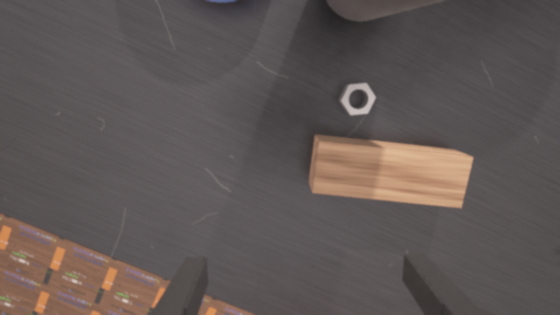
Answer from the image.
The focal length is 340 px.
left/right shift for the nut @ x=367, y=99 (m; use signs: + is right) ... +0.048
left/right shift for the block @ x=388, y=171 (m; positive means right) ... +0.060
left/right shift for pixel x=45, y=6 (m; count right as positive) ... -0.155
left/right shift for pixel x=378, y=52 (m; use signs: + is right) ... +0.056
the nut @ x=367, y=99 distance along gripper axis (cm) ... 11.0
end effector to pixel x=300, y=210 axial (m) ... 0.117
